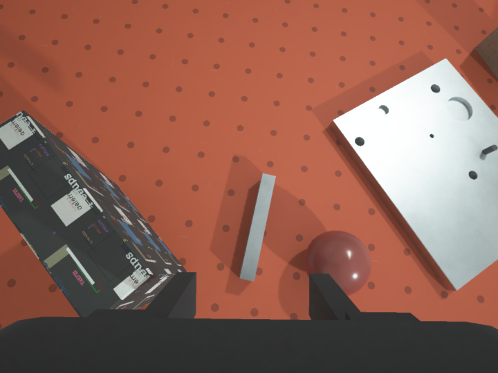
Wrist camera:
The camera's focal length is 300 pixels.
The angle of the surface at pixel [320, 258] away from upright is 42°.
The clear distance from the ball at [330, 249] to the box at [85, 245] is 4 in.
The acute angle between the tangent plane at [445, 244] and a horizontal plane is 0°.
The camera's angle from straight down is 16°.
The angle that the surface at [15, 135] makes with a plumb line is 90°.
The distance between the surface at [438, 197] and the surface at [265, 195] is 7 in.
